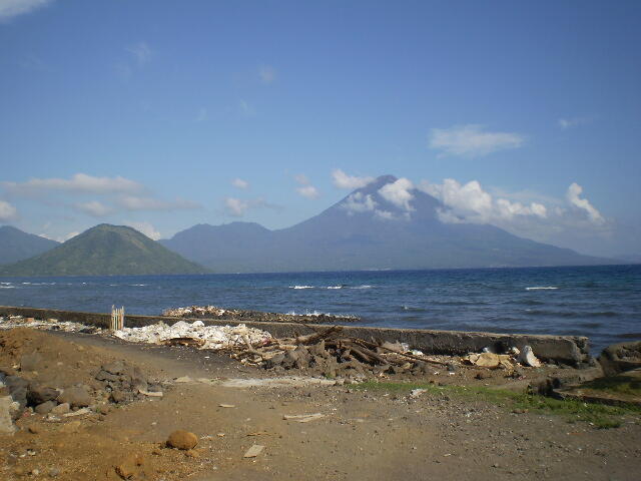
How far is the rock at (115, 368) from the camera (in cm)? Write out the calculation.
Edges: (102, 367), (125, 367)
Actual size ≈ 35.5 cm
Apparent size = 125 - 102 = 23 px
Focal length ≈ 550 px
Depth = focal length * actual size / apparent size = 550 * 35.5 / 23 = 848.9 cm
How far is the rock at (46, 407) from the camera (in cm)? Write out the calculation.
Edges: (34, 412), (56, 403)
Actual size ≈ 30.2 cm
Apparent size = sqrt((56 - 34)^2 + (412 - 403)^2) = 24 px
Depth = focal length * actual size / apparent size = 550 * 30.2 / 24 = 692.1 cm
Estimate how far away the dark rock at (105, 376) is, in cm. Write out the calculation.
Edges: (96, 374), (119, 378)
Actual size ≈ 34.6 cm
Apparent size = sqrt((119 - 96)^2 + (378 - 374)^2) = 23 px
Depth = focal length * actual size / apparent size = 550 * 34.6 / 23 = 827.4 cm
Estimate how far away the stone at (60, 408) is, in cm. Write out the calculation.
Edges: (51, 412), (69, 405)
Actual size ≈ 25.3 cm
Apparent size = sqrt((69 - 51)^2 + (412 - 405)^2) = 19 px
Depth = focal length * actual size / apparent size = 550 * 25.3 / 19 = 732.4 cm
